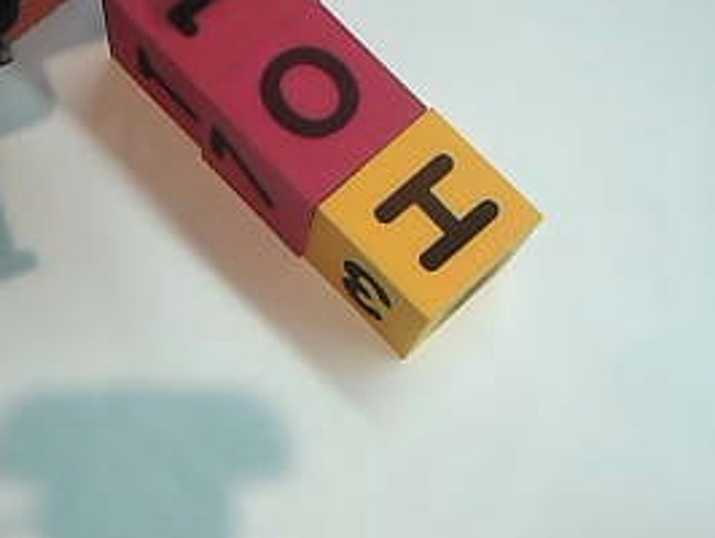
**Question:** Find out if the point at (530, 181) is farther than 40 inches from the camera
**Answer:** no

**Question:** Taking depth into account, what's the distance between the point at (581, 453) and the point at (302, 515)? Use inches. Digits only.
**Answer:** 3.8

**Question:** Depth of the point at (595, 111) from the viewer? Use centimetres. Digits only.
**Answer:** 44.9

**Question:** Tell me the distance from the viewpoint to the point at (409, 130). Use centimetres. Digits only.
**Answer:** 36.4

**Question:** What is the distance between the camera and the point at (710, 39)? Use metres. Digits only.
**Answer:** 0.464

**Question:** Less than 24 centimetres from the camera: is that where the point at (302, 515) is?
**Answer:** no

